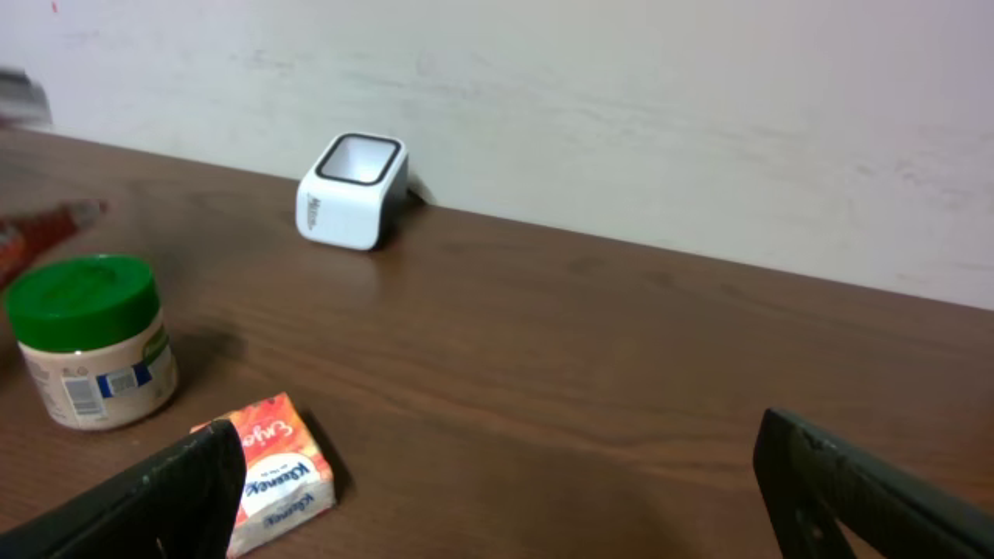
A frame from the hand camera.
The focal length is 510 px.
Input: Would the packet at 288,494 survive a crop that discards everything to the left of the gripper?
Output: No
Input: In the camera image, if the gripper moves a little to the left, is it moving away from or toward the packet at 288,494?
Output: Toward
